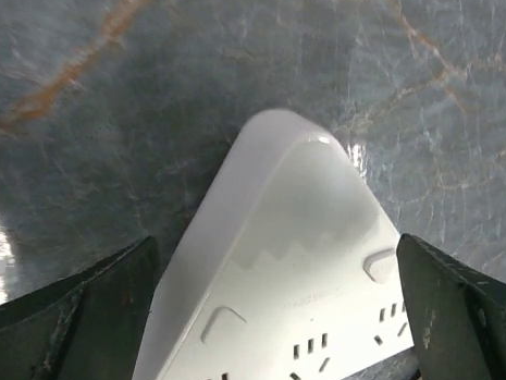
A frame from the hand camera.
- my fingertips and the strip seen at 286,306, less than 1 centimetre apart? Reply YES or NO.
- NO
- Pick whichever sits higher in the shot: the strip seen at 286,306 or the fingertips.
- the fingertips
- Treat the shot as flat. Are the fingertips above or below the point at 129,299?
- above
